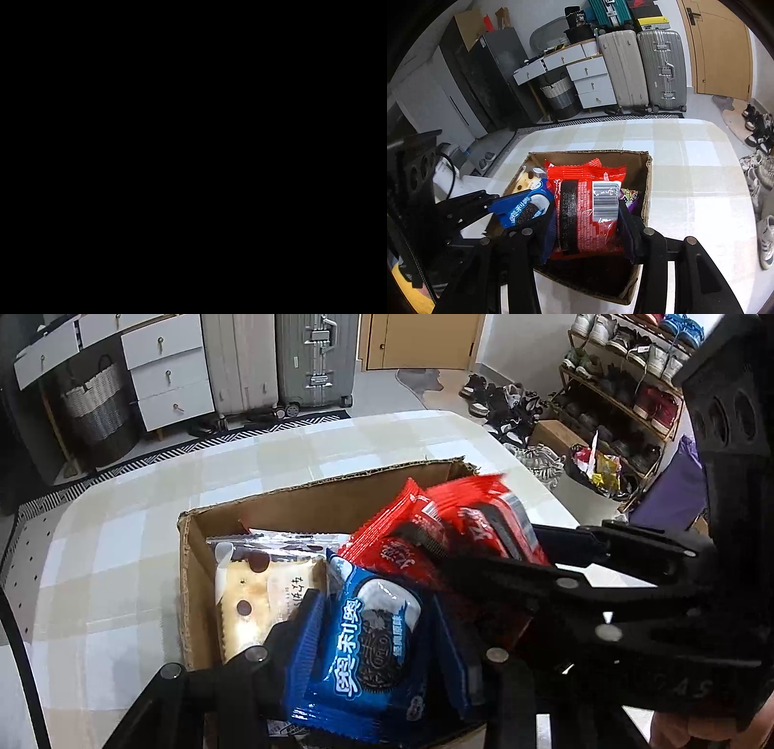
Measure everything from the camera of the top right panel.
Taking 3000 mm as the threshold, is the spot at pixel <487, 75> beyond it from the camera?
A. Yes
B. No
B
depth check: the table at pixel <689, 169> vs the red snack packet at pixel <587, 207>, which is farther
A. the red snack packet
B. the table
B
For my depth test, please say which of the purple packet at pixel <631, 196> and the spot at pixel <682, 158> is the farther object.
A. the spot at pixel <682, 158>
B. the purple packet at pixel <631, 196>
A
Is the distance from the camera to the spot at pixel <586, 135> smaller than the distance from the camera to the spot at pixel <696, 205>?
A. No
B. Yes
A
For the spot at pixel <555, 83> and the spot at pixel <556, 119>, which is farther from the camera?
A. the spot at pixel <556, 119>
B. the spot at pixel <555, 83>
A
